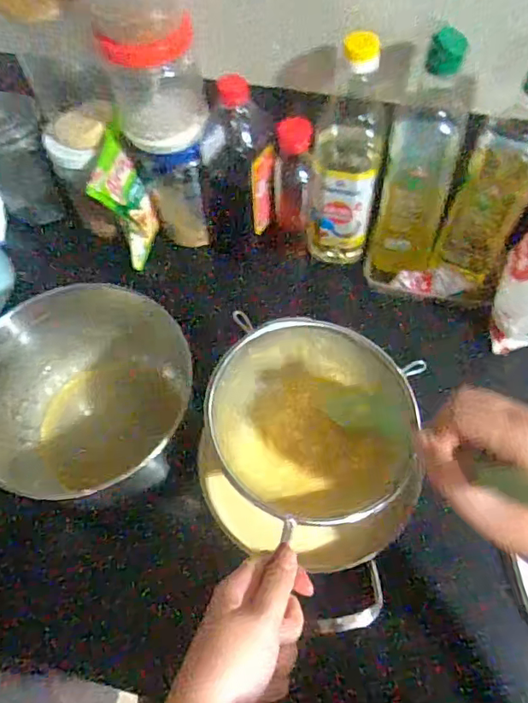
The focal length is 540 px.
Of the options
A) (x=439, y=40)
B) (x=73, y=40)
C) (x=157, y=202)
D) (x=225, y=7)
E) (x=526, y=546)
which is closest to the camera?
(x=526, y=546)

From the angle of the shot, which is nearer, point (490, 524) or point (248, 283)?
point (490, 524)

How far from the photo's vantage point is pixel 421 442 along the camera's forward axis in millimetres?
336

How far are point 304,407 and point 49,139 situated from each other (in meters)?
0.45

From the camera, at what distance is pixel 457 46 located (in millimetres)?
471

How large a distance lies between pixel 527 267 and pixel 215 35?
0.44m

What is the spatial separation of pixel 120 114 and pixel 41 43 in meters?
0.10

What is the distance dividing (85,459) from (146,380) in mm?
124

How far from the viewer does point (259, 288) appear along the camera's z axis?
75.8 centimetres

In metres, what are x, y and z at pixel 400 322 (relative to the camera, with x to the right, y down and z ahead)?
(0.176, -0.037, 0.691)

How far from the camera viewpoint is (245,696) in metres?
0.30

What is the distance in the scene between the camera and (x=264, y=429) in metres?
0.48

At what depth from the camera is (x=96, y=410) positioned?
676 mm

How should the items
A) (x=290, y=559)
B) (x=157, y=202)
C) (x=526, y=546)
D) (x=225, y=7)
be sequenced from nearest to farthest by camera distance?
(x=526, y=546) < (x=290, y=559) < (x=225, y=7) < (x=157, y=202)

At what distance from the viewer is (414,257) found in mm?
665

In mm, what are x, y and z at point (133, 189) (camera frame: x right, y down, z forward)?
(-163, -203, 670)

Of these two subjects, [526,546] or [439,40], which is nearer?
[526,546]

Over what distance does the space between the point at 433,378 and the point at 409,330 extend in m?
0.07

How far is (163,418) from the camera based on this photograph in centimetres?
71.0

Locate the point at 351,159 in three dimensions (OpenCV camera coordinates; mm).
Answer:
(101, -221, 619)

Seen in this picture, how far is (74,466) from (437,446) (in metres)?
0.48

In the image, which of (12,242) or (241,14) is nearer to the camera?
(241,14)

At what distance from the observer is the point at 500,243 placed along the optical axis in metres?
0.62
